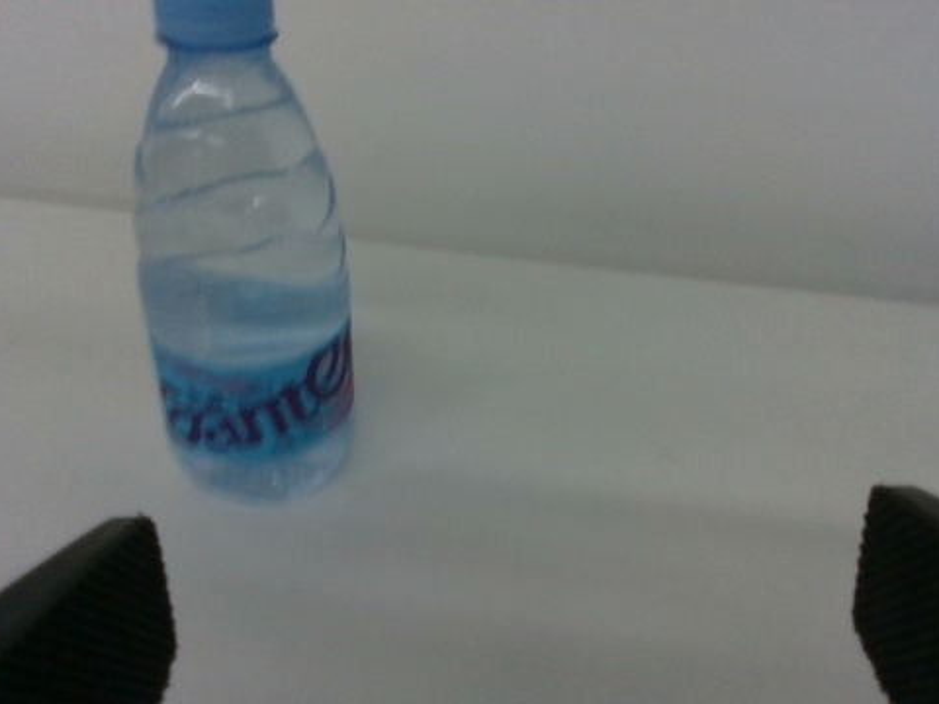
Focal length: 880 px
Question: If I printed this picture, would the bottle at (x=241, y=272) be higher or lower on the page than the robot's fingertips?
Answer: Higher

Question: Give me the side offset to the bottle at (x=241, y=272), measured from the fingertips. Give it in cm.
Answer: Left 7.6 cm

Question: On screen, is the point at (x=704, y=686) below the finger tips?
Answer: Yes

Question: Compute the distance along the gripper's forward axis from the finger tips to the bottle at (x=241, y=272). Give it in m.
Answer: ~0.152 m

